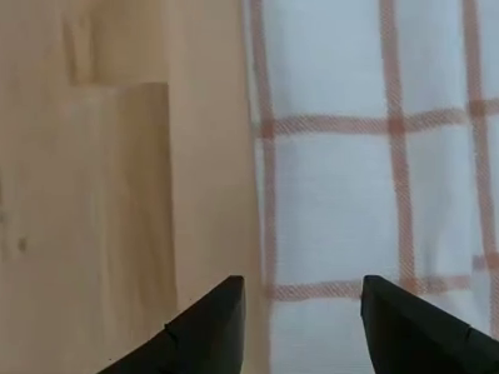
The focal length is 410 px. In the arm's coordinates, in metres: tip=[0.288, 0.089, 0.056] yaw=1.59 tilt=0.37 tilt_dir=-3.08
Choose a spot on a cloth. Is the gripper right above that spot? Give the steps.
Cloth: pixel (462, 118)
Spot straight below the gripper: (296, 270)
Gap right in the picture ≈ 0.071 m
Gap up in the picture ≈ 0.066 m
Picture right, in the arm's axes = (cos(yaw), sin(yaw)) = (cos(1.59), sin(1.59)) = (-0.019, 1.000)
Picture up, in the arm's axes = (-sin(yaw), cos(yaw)) = (-1.000, -0.019)
Move = gap right × picture right + gap up × picture up = 0.071 × (-0.019, 1.000) + 0.066 × (-1.000, -0.019) = (-0.067, 0.070) m
Goal = tip + move = (0.288, 0.089) + (-0.067, 0.070) = (0.221, 0.159) m
Distance to move = √((-0.067)² + 0.070²) = 0.097 m
Lined up (within 0.02 m)? 0.097 ≥ 0.02, so no
